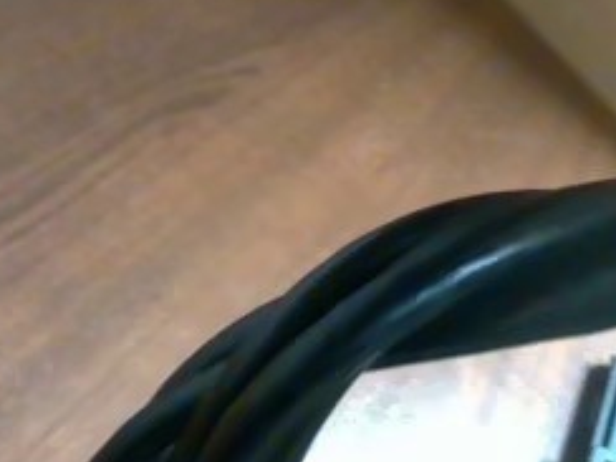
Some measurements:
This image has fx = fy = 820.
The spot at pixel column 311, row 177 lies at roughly 53.9 cm from the camera.
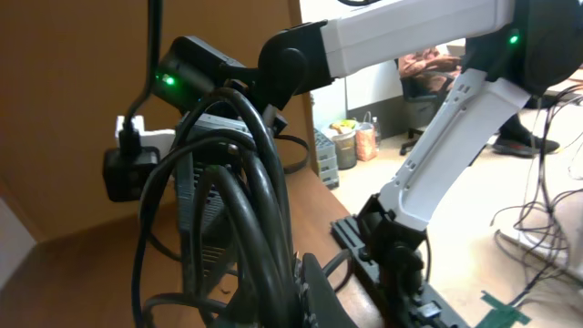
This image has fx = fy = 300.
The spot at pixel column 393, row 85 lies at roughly 265.1 cm from the camera.
